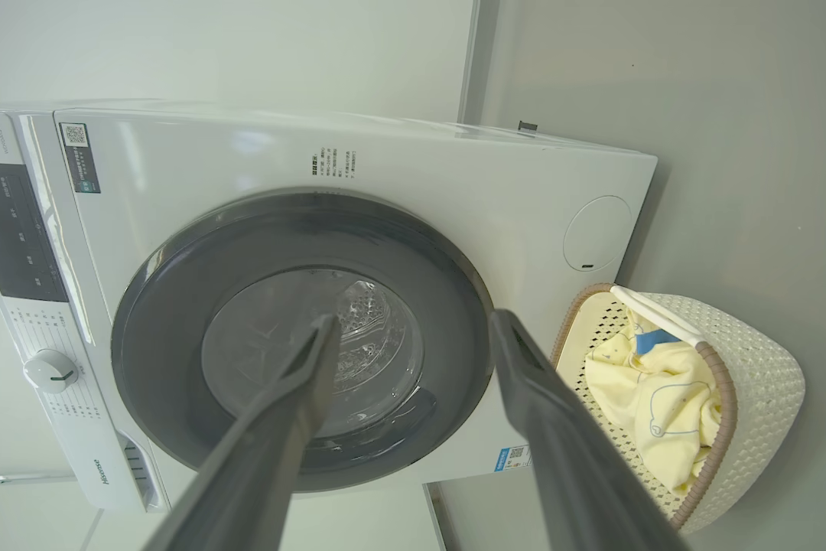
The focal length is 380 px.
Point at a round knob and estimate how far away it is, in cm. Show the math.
Position in the image: (50, 373)
Endpoints: (36, 354), (65, 388)
Size in the image = sqrt((65 - 36)^2 + (388 - 354)^2) = 45 px
Physical size ≈ 5.2 cm
Distance from the camera = focal length * physical size / size in the image = 380 * 5.2 / 45 = 43.9 cm
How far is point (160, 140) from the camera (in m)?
0.348
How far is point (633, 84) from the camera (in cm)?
55.8
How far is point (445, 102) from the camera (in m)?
0.967
